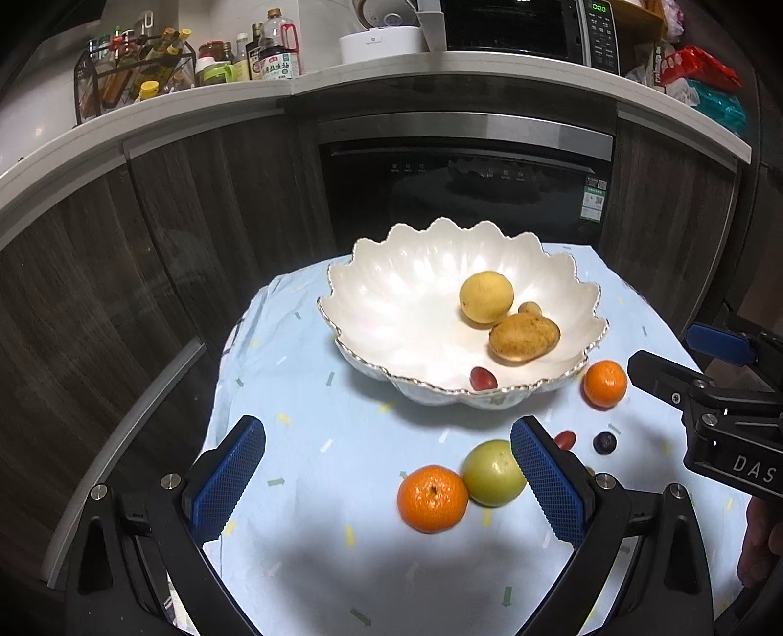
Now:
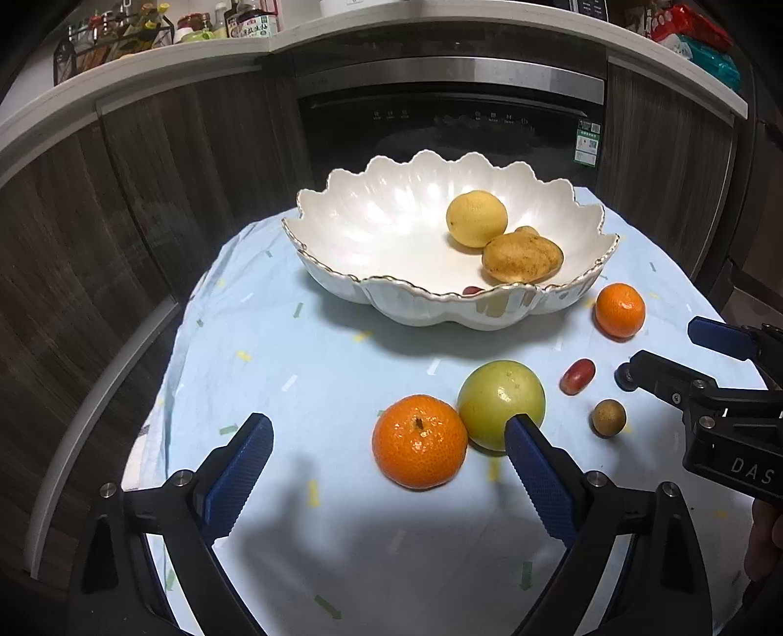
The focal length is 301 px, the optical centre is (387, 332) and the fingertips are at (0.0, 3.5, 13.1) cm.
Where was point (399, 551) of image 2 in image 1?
[414, 579]
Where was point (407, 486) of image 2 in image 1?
[423, 531]
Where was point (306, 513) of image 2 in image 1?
[343, 550]
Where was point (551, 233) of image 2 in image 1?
[551, 308]
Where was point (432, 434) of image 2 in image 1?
[442, 497]
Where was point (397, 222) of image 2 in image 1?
[415, 292]
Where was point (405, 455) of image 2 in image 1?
[423, 511]
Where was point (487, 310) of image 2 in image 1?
[490, 401]
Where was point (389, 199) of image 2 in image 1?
[409, 270]
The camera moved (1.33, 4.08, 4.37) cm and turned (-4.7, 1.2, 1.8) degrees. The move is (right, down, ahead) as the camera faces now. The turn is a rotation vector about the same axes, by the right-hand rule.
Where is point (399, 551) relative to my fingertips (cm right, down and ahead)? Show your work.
In image 1: (414, 579)
Lens distortion: too large to triangulate
Depth: about 11.6 cm
Right of the camera: about 0.6 cm
Down from the camera: about 10.4 cm
Offset = (right, down, depth) - fingertips = (0.6, 10.4, 11.6) - (0.0, 3.5, 13.1) = (0.6, 6.9, -1.5) cm
Between the fingers? no
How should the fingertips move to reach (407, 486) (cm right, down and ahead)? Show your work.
In image 1: (423, 531)
Lens distortion: too large to triangulate
Depth: about 12.9 cm
Right of the camera: about 0.9 cm
Down from the camera: about 7.3 cm
Offset = (right, down, depth) - fingertips = (0.9, 7.3, 12.9) - (0.0, 3.5, 13.1) = (0.9, 3.8, -0.2) cm
Between the fingers? no
